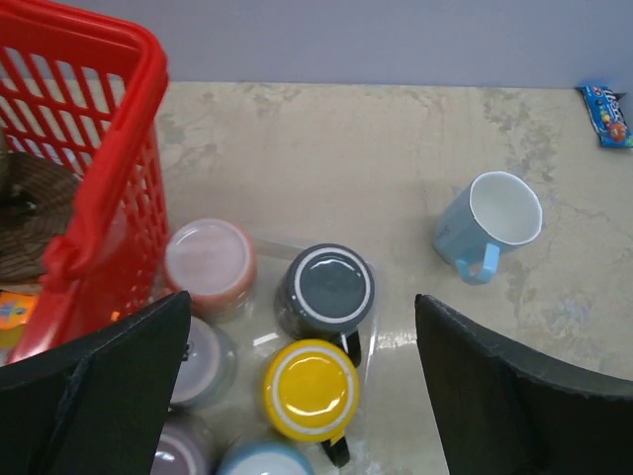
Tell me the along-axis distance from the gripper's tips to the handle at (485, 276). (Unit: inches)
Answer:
approx. 5.7 in
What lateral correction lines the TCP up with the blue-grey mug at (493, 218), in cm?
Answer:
right by 19.8 cm
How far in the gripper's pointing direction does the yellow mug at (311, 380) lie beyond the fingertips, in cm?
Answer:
approx. 4.7 cm
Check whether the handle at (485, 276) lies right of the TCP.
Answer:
yep
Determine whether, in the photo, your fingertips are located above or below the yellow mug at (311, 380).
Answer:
above
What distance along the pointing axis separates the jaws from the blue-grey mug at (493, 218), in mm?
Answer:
approx. 220 mm
